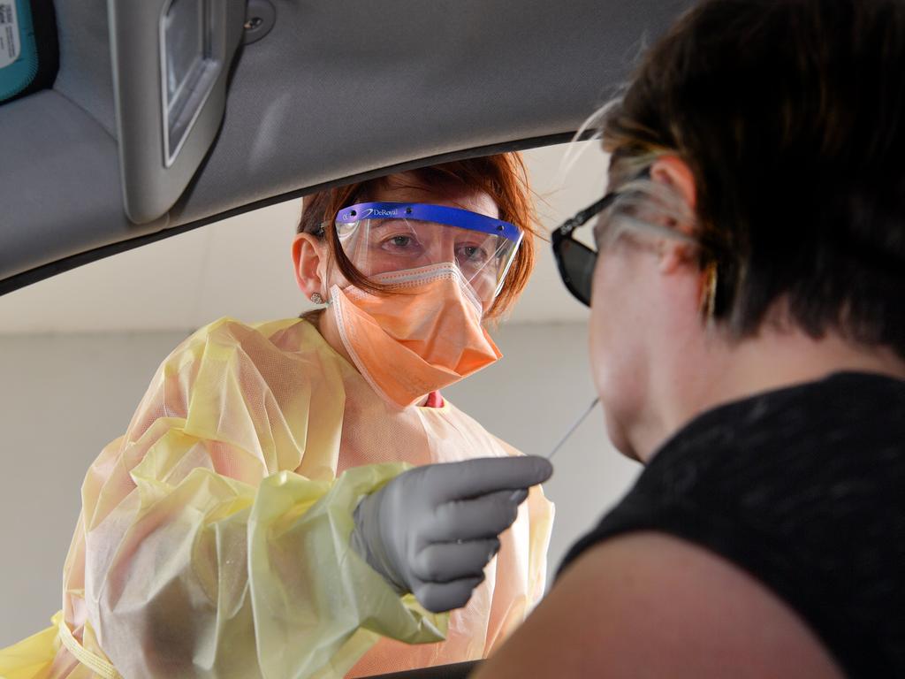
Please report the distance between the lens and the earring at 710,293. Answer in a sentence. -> Seen from the camera, the earring at 710,293 lies at a depth of 772 mm.
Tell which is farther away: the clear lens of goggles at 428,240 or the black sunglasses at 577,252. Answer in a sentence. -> Checking the clear lens of goggles at 428,240 against the black sunglasses at 577,252, the farther from the camera turns out to be the clear lens of goggles.
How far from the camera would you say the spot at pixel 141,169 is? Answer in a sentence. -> From the viewpoint of this photo, the spot at pixel 141,169 is 961 mm away.
